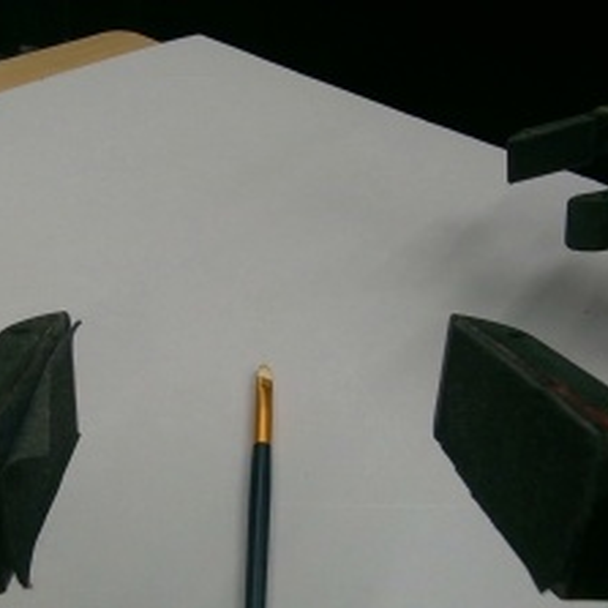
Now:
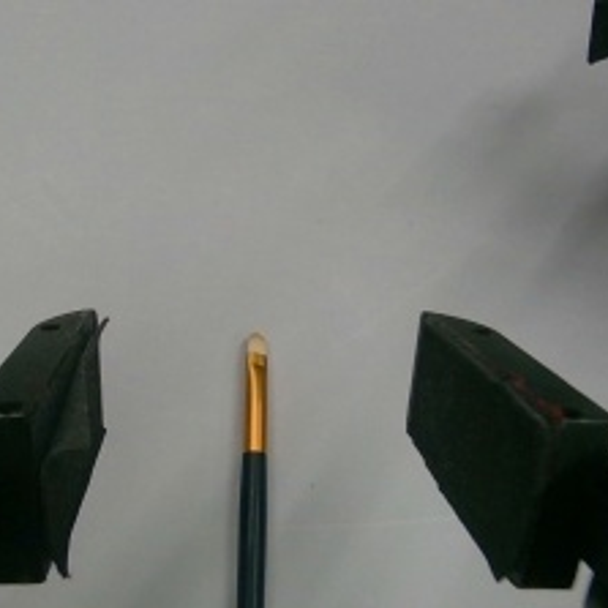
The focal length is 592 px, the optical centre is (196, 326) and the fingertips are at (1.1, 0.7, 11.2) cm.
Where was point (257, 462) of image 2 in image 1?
[263, 456]
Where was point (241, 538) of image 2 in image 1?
[249, 531]
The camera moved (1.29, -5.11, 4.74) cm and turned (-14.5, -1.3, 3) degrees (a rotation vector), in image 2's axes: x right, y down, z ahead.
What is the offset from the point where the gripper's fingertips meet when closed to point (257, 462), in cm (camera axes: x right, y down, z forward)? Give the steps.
Match in image 1: (263, 456)
Lens distortion: small
Corrected for the turn = (263, 456) rotated by (14.5, 1.3, -3) degrees = (278, 300)
Disparity in y = 300 − 462 = -162 px
Pixels from centre = 300 − 326 = -26 px
Depth = (focal length × move down − pixels from centre × move ahead) / disparity = (592 × (-5.11) − (-26) × 4.74) / (-162) = (-3025.12 − (-123.24)) / (-162) = -2901.88 / (-162) = 17.9 cm
Right of the camera = (x − centre x) × depth / focal length = (257 − 196) × 17.9 / 592 = 1.8 cm
Down from the camera = (y − centre y) × depth / focal length = (462 − 326) × 17.9 / 592 = 4.1 cm
Offset = (right, down, depth) − fingertips = (1.8, 4.1, 17.9) − (1.1, 0.7, 11.2) = (0.7, 3.4, 6.7) cm
Would closing now pinch that exact spot? no
